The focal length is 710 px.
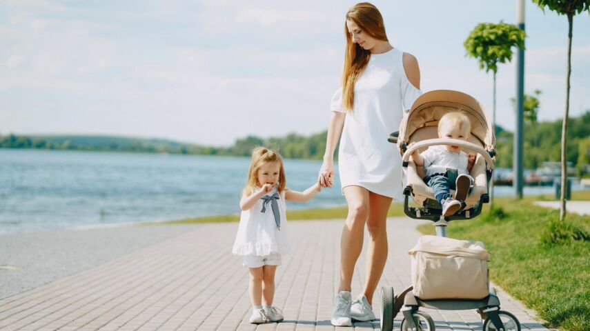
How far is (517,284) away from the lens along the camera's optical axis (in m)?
7.27

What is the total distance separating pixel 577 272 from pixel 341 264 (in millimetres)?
3161

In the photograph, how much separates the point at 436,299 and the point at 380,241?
124 cm

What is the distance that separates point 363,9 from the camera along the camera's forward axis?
5285mm

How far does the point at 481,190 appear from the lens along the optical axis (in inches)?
175

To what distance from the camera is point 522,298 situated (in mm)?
6570

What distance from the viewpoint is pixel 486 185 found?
4.53m

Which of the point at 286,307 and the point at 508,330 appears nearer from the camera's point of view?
the point at 508,330

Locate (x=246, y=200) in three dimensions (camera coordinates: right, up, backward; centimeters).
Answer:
(-38, -27, -552)

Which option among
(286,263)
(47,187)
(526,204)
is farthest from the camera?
(47,187)

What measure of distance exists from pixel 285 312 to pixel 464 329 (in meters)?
1.53

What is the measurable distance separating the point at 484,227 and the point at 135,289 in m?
7.23

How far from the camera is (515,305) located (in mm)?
6383

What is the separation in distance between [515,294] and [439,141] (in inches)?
118

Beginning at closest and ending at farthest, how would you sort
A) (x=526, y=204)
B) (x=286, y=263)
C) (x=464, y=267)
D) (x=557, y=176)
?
1. (x=464, y=267)
2. (x=286, y=263)
3. (x=526, y=204)
4. (x=557, y=176)

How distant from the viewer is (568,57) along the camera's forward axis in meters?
9.71

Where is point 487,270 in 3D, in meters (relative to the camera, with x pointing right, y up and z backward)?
(1.18, -0.64, -4.31)

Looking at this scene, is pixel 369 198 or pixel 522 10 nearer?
pixel 369 198

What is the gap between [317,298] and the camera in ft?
22.2

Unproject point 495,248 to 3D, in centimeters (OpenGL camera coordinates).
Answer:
(285, -118, -1005)

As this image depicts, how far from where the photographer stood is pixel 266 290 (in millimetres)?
5602

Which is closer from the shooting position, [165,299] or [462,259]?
[462,259]

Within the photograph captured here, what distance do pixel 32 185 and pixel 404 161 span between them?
2075 inches
